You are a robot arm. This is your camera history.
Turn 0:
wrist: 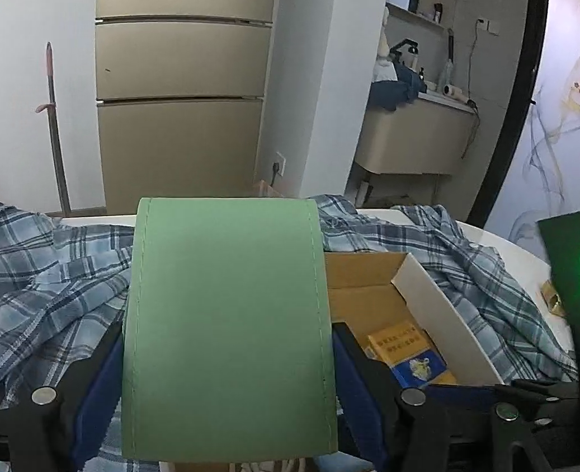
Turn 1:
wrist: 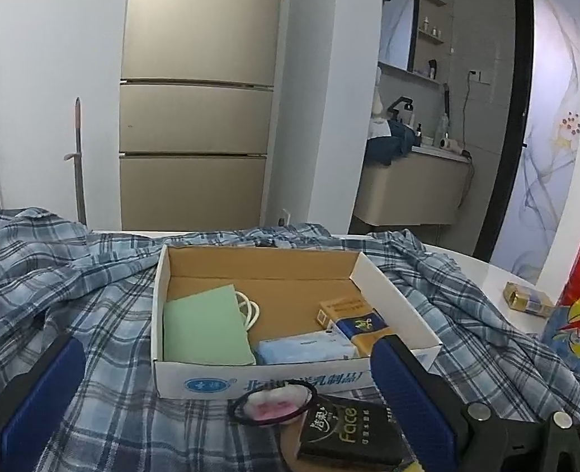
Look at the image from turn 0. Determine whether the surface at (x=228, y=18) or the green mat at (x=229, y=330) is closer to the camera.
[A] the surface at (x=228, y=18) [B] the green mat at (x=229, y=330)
B
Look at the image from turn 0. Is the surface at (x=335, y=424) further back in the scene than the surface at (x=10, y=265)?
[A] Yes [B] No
B
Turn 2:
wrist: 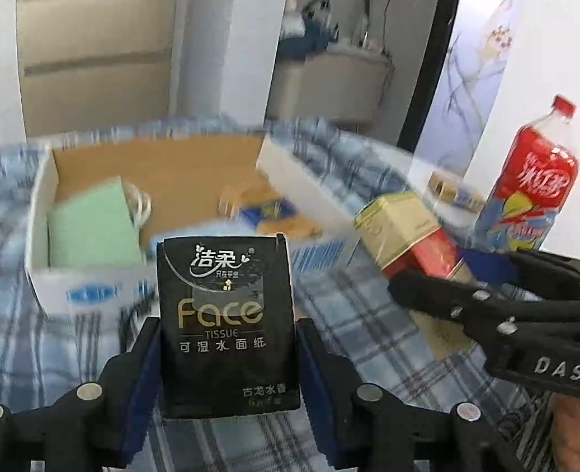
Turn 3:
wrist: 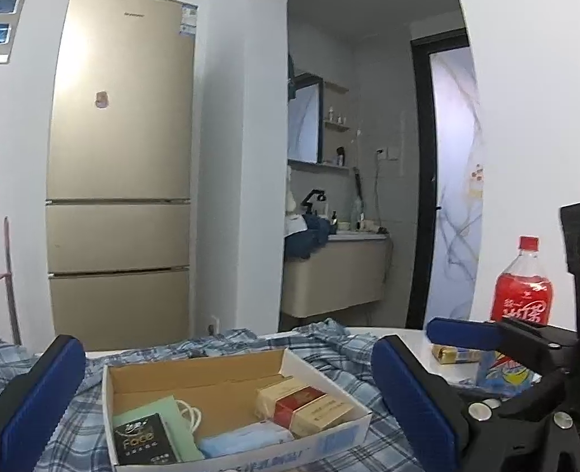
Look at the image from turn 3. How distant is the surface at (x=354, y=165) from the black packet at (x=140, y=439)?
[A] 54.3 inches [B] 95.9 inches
B
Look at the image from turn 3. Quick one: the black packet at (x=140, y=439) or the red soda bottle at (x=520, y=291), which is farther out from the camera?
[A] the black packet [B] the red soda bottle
B
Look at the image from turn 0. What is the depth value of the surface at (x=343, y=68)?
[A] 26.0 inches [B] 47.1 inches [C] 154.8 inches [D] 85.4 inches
B
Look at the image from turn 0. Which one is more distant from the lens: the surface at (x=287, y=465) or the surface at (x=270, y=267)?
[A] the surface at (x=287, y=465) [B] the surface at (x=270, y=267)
A
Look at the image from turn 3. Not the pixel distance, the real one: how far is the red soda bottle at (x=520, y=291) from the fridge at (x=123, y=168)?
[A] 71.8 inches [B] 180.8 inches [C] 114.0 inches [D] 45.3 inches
D
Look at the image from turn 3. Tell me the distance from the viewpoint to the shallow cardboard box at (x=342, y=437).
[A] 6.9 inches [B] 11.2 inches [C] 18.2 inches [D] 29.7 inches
B
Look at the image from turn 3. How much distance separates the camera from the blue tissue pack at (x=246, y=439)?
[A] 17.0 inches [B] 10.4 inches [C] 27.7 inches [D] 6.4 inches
B
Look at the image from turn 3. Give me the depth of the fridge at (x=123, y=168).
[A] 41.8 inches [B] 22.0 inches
A
